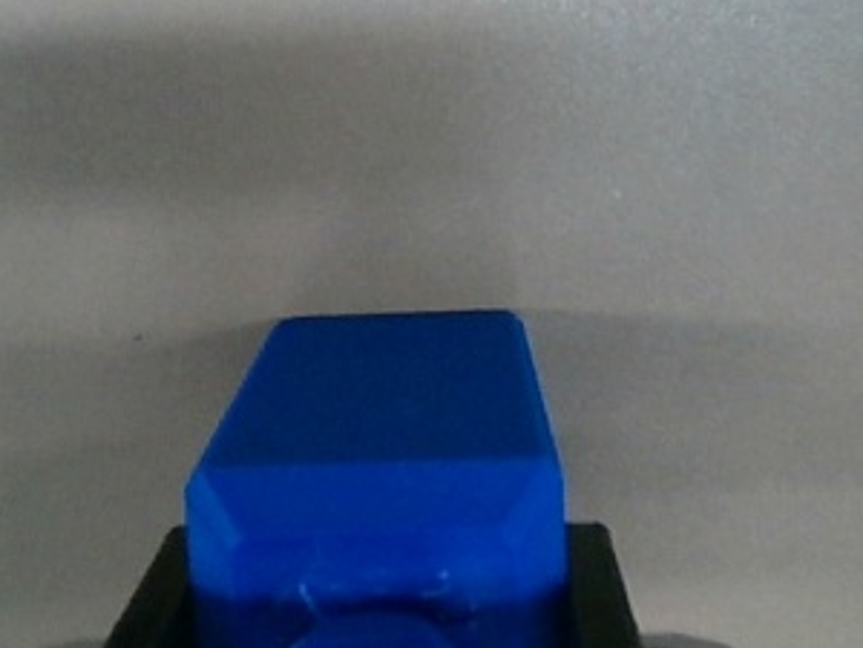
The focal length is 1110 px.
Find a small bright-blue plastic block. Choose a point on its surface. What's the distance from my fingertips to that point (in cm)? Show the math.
Where the fingertips would meet: pixel (397, 553), depth ≈ 15.5 cm
Small bright-blue plastic block: pixel (375, 493), depth ≈ 13.3 cm
Forward = object depth − fingertip depth = 13.3 − 15.5 = -2.2 cm
Right of the fingertips ≈ -0.1 cm
Down from the fingertips ≈ -1.5 cm
Total distance = √(forward² + right² + down²) = √((-2.2)² + (-0.1)² + (-1.5)²) = 2.7 cm
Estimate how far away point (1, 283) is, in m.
0.20
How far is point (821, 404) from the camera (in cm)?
20.5
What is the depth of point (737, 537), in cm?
20.7
